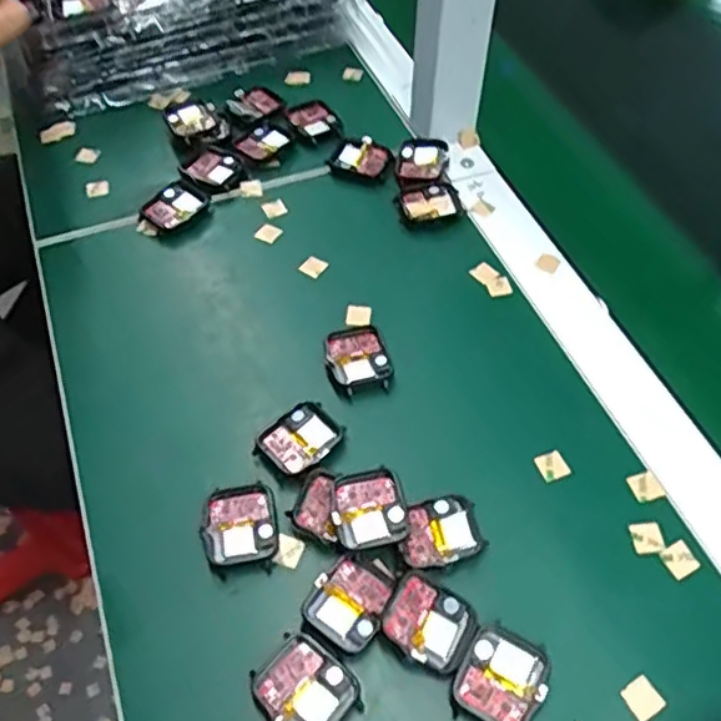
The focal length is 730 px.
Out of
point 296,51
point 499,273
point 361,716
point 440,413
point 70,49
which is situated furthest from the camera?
point 296,51

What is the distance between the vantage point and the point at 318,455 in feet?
1.332

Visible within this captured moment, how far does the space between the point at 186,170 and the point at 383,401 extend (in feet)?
0.802

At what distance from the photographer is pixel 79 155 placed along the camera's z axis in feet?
1.871

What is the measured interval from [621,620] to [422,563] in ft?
0.332

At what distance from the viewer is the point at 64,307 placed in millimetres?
495

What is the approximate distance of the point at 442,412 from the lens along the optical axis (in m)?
0.432

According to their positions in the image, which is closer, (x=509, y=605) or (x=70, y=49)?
(x=509, y=605)

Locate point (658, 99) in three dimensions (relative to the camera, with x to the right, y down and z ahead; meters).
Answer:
(0.633, -0.556, 1.558)

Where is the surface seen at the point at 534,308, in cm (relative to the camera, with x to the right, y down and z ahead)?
(11.5, -3.4, 48.3)

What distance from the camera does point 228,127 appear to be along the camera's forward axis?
0.578 meters

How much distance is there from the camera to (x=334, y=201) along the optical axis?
0.541m

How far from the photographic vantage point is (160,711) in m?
0.348

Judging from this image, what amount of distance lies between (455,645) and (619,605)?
0.087 m

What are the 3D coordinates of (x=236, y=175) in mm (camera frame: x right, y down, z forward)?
(-94, -140, 555)

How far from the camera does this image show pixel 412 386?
0.442m

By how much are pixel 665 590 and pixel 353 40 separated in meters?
0.521

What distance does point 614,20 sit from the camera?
145.5 centimetres

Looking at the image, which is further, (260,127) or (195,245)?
(260,127)

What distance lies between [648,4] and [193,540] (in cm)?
145.0

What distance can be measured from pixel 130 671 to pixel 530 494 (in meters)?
0.224

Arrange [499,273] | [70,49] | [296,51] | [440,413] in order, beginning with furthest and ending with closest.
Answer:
1. [296,51]
2. [70,49]
3. [499,273]
4. [440,413]
